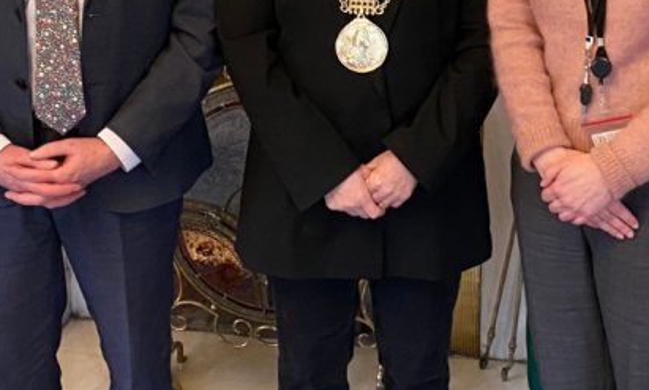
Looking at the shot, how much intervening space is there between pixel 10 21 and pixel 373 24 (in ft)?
1.93

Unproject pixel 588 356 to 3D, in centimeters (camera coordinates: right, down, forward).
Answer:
(43, 26, 220)

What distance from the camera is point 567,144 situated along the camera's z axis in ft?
6.80

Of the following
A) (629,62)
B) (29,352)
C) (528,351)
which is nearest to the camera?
(629,62)

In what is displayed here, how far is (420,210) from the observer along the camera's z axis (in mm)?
2208

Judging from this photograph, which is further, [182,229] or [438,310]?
[182,229]

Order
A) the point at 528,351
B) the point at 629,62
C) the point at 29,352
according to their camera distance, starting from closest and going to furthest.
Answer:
the point at 629,62 < the point at 29,352 < the point at 528,351

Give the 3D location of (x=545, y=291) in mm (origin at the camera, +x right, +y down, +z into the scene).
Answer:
(358, 155, 2197)

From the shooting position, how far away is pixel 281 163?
2.16 metres

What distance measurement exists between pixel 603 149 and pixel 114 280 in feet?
2.87

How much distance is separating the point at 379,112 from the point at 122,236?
1.63ft

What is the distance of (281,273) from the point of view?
223 cm

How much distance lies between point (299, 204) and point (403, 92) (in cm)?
25

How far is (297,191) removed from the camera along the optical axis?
215cm

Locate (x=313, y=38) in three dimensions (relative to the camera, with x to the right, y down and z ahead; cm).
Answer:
(-2, -25, 216)

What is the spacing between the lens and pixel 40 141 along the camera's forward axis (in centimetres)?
225

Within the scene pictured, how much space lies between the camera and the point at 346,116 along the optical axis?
217 cm

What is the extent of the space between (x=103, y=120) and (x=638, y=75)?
2.86 ft

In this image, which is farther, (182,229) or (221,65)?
(182,229)

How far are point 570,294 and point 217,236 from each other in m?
1.44

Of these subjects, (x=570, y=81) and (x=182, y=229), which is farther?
(x=182, y=229)

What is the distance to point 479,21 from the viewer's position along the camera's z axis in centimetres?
220

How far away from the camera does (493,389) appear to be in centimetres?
338
